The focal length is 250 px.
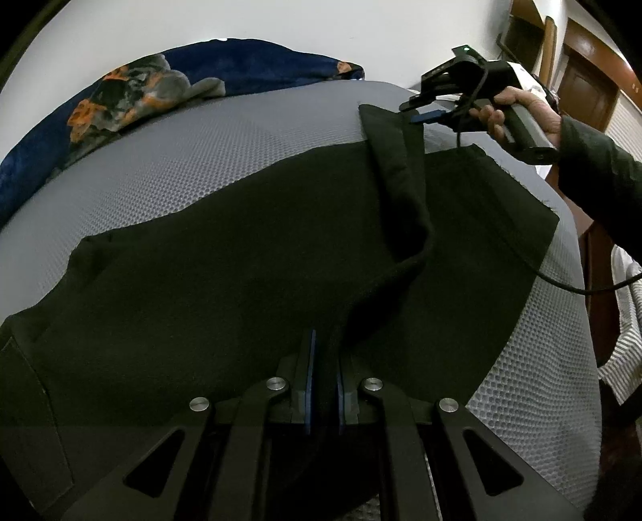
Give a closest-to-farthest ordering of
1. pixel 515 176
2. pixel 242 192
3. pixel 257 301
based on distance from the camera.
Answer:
1. pixel 257 301
2. pixel 242 192
3. pixel 515 176

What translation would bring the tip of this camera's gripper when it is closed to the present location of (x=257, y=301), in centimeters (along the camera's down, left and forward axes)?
(-1.8, 3.4, -0.2)

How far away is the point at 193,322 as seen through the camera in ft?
0.38

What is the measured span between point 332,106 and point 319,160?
0.658 ft

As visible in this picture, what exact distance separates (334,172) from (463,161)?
0.613ft

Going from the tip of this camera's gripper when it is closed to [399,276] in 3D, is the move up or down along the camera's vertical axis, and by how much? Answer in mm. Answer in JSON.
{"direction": "up", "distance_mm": 31}

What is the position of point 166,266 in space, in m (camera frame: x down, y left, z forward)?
(-0.002, 0.095, 0.129)

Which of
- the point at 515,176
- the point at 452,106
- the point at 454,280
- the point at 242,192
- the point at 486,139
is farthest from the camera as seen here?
the point at 452,106

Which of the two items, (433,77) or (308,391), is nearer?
(308,391)

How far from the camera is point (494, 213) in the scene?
0.20 meters

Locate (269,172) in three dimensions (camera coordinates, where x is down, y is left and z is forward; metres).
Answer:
(-0.083, 0.044, 0.194)

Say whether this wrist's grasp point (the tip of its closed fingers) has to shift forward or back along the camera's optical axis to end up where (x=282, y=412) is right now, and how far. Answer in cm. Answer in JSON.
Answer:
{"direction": "back", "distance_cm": 6.4}

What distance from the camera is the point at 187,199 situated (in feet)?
0.58

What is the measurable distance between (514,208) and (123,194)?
1.378 ft

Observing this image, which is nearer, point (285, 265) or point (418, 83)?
point (285, 265)

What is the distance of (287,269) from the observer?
142 millimetres

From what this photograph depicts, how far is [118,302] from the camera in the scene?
11.1 centimetres

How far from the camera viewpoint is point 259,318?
0.407ft

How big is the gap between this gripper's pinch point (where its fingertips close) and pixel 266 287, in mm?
40

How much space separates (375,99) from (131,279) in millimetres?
484

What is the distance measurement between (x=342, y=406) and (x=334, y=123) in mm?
326

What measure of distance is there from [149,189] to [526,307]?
0.34m

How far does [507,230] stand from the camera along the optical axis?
0.617ft

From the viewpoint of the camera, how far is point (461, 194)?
211 mm

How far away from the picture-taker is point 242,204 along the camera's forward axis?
0.16m

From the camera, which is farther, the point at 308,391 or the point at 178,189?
the point at 178,189

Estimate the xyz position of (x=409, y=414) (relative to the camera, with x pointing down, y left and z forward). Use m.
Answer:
(0.042, -0.025, 0.060)
